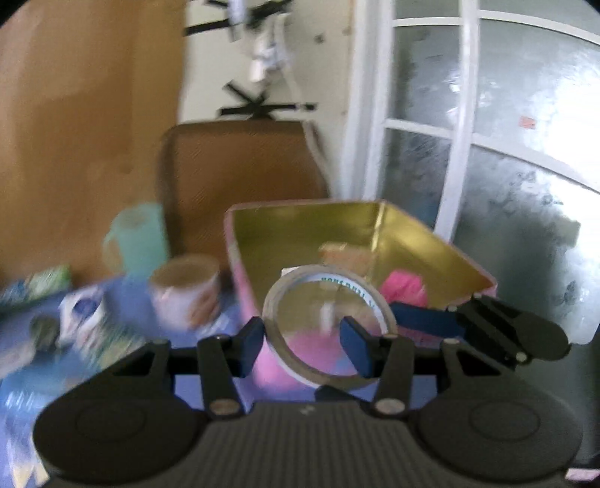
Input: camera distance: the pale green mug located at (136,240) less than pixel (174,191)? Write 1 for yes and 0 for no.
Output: 1
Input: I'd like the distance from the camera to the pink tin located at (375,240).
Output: 21.7 inches
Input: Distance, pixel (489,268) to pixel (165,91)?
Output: 27.2 inches
